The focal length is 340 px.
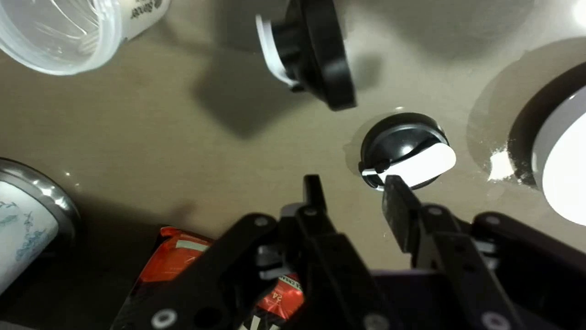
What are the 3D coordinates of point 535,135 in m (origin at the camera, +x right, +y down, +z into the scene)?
(0.263, -0.034, 0.368)

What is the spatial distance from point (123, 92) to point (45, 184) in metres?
0.206

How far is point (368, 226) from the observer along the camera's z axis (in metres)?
0.464

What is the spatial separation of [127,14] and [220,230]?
1.118 feet

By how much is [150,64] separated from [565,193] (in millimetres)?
442

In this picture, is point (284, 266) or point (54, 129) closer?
point (284, 266)

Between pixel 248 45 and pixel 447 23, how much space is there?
0.193m

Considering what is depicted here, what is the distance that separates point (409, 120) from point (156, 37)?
0.920 ft

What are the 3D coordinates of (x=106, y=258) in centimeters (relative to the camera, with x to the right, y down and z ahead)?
(-31.4, 15.3, 56.0)

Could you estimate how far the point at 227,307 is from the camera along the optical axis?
84mm

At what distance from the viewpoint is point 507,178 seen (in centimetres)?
40.0

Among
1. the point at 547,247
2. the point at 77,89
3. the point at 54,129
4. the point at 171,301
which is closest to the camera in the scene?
the point at 171,301

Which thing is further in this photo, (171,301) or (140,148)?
(140,148)

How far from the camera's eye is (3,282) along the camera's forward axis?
0.408 metres

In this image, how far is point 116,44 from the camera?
0.701ft

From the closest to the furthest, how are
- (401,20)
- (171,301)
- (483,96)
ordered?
(171,301)
(401,20)
(483,96)

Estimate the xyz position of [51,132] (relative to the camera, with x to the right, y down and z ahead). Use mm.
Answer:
(-311, -43, 429)

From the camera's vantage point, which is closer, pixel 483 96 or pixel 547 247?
pixel 547 247

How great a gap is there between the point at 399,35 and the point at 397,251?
0.977 ft

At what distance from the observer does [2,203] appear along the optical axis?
0.434 m

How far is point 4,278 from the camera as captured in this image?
40.9cm

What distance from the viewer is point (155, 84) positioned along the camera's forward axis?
378 mm

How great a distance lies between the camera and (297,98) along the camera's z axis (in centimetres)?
37.1
